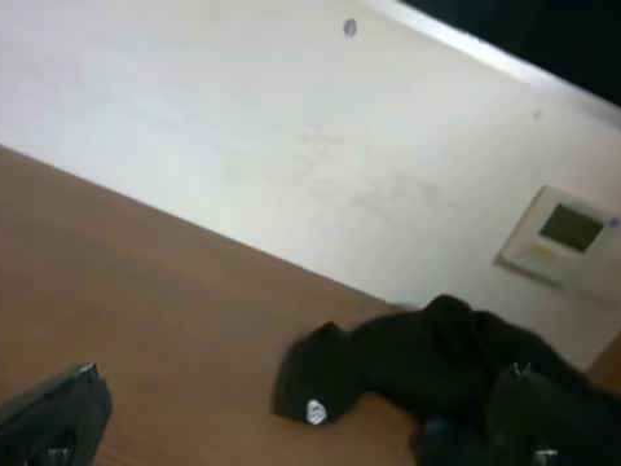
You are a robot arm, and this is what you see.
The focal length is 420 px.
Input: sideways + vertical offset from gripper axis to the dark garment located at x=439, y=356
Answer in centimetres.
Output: 15.3 centimetres right, 24.6 centimetres down
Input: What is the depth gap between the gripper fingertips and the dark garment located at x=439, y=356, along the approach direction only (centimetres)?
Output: 29.3 centimetres
